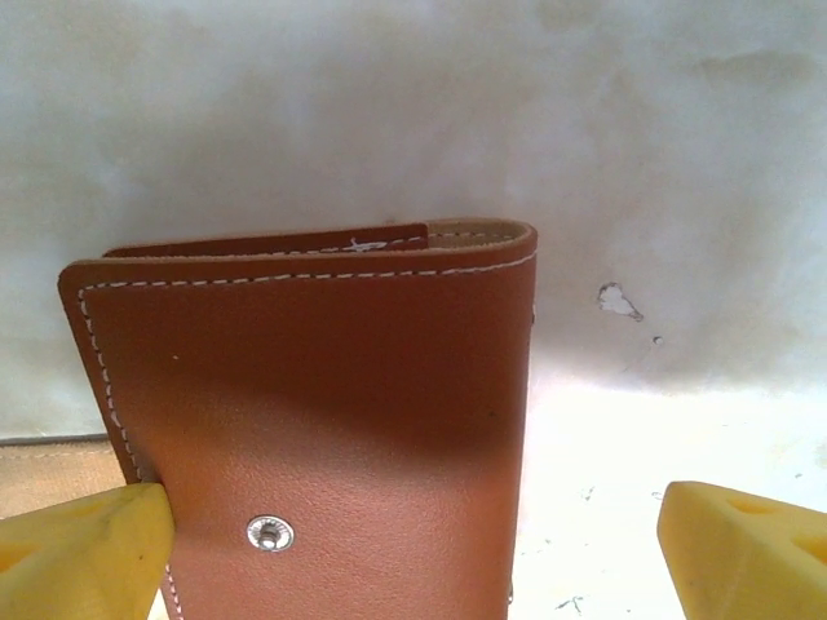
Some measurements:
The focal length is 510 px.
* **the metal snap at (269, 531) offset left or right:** 1.1 inches left
